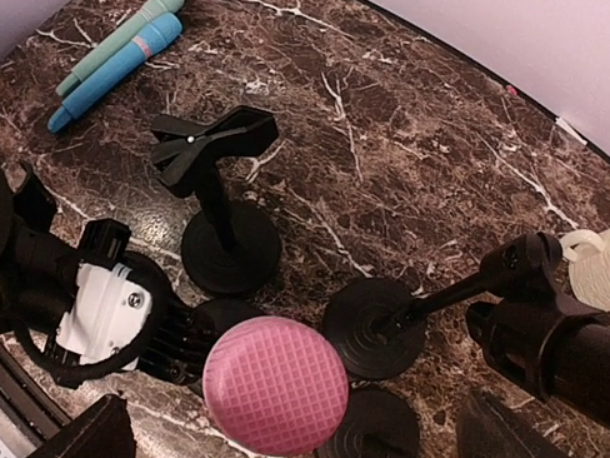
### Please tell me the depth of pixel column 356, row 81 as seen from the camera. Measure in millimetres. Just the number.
561

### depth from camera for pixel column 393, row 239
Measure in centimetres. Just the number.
48.8

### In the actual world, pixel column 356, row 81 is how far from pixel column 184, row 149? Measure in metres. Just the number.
0.379

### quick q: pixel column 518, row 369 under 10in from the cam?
Yes

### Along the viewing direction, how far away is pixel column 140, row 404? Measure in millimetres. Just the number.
405

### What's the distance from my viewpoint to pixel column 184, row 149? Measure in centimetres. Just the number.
24.6

